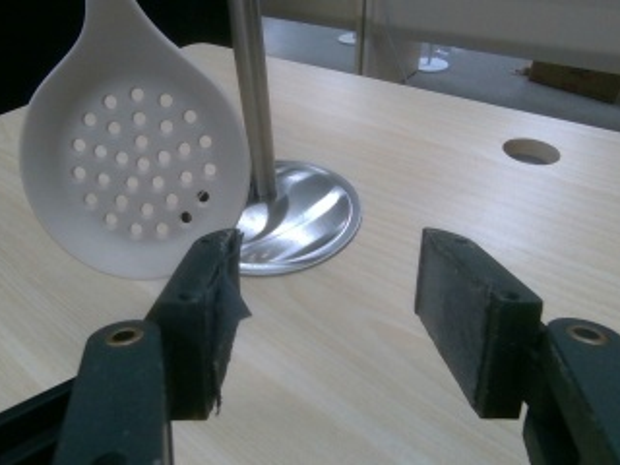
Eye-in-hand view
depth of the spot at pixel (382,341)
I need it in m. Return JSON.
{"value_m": 0.245}
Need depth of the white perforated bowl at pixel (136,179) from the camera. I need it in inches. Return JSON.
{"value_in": 7.7}
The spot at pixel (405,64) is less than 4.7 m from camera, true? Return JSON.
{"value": true}
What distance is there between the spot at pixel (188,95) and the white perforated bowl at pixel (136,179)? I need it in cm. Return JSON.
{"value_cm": 4.7}
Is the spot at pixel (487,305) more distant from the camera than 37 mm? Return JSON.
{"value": true}
